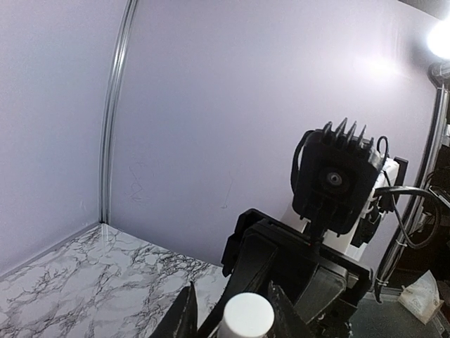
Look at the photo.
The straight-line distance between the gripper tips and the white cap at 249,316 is 0.029 metres.
